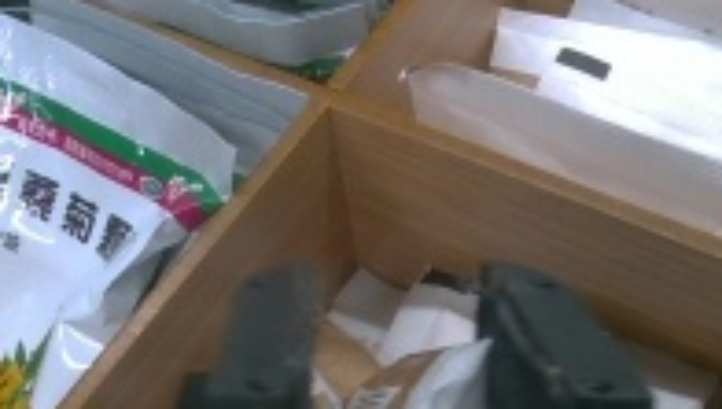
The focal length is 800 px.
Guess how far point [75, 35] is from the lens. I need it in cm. about 13.5 cm
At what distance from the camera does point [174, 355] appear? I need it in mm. about 104 mm
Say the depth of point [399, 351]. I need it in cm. about 12.9 cm
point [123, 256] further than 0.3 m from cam no
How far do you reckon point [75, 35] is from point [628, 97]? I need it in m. about 0.097 m
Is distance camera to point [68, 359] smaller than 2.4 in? no
